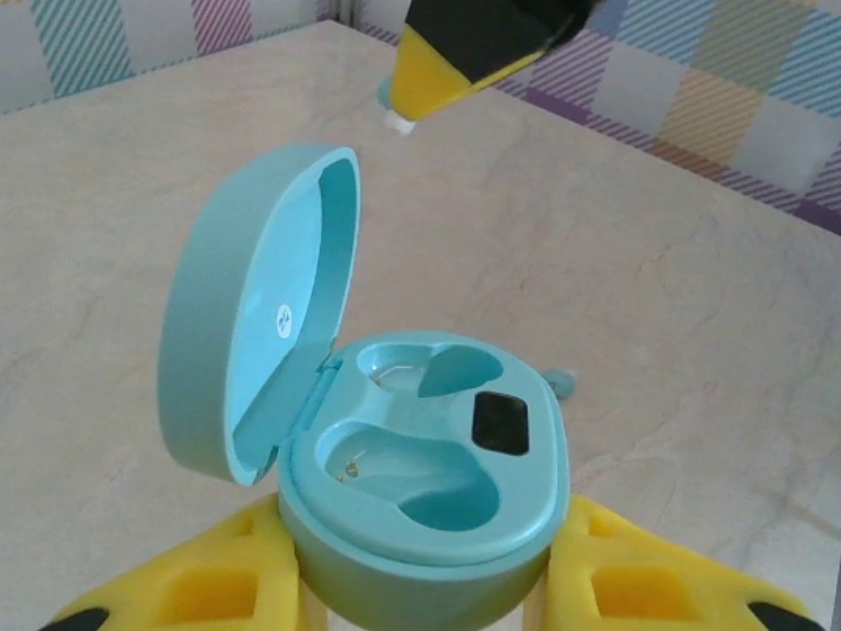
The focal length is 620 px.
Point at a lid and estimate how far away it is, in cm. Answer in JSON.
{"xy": [292, 257], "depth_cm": 10.2}
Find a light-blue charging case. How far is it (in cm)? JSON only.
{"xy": [417, 442], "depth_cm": 8.7}
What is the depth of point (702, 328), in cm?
46.5
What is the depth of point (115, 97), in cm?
58.7
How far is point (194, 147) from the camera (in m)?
0.545
